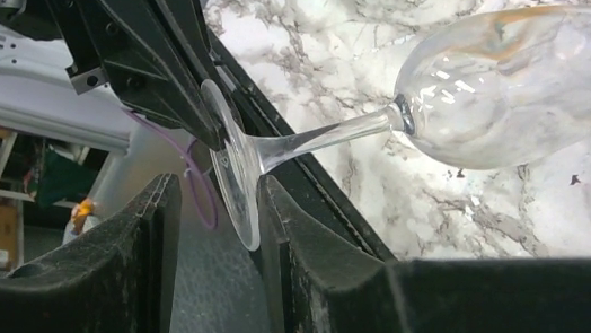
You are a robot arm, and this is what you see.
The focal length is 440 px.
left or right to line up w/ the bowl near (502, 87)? Right, that's it.
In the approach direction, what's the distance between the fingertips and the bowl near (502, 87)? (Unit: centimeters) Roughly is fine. Around 3 cm to go.
